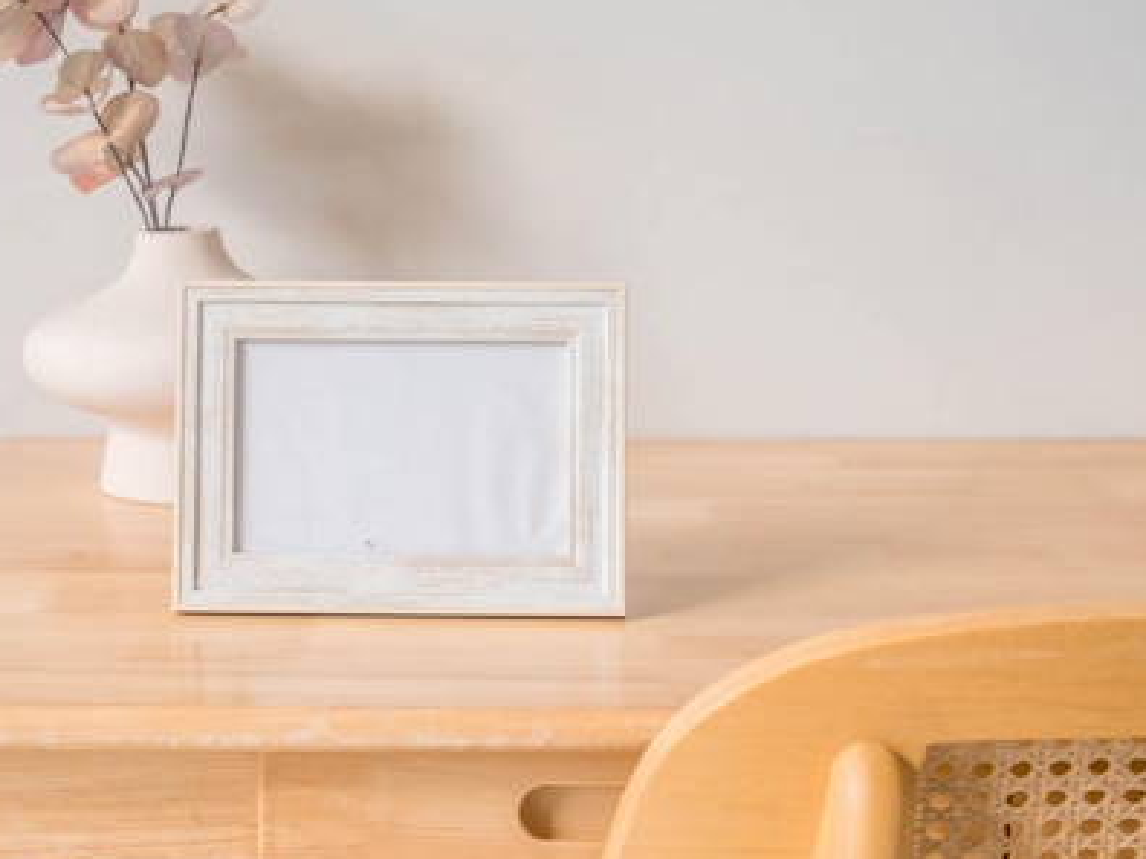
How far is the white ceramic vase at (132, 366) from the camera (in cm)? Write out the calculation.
Edges: (195, 227), (109, 496)
Actual size ≈ 18.6 cm
Apparent size = sqrt((195 - 109)^2 + (496 - 227)^2) = 282 px
Focal length ≈ 2030 px
Distance = focal length * actual size / apparent size = 2030 * 18.6 / 282 = 133.9 cm
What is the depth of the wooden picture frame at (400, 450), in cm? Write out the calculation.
Edges: (175, 450), (627, 450)
Actual size ≈ 24.8 cm
Apparent size = 627 - 175 = 452 px
Distance = focal length * actual size / apparent size = 2030 * 24.8 / 452 = 111.4 cm
